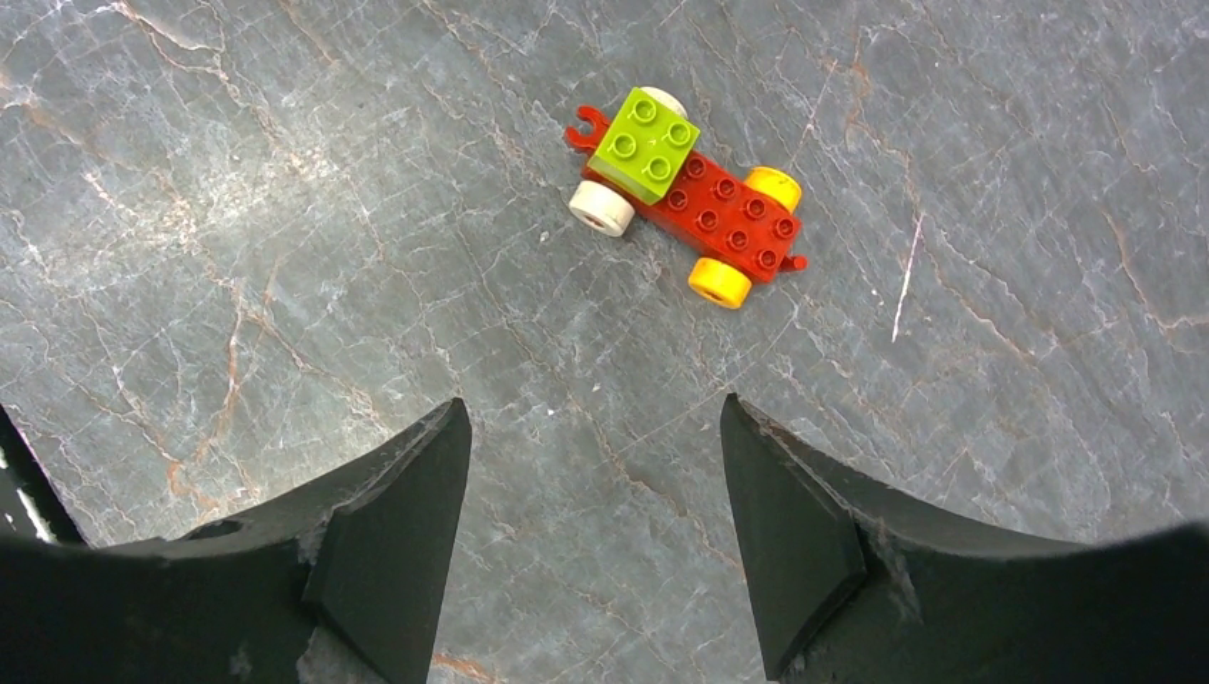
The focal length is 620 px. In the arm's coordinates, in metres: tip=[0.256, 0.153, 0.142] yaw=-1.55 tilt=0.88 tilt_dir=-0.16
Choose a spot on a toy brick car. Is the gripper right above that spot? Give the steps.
Toy brick car: pixel (647, 177)
Where the gripper would land: (536, 372)
Gap right in the image ≈ 0.039 m
Gap up in the image ≈ 0.079 m
Image right, in the arm's axes = (cos(yaw), sin(yaw)) = (cos(-1.55), sin(-1.55)) = (0.021, -1.000)
Image up, in the arm's axes = (-sin(yaw), cos(yaw)) = (1.000, 0.021)
Move = gap right × image right + gap up × image up = 0.039 × (0.021, -1.000) + 0.079 × (1.000, 0.021) = (0.080, -0.037) m
New position = tip + move = (0.256, 0.153) + (0.080, -0.037) = (0.336, 0.116) m
Length of the move = √(0.080² + (-0.037)²) = 0.088 m
Lined up (within 0.02 m)? 0.088 ≥ 0.02, so no
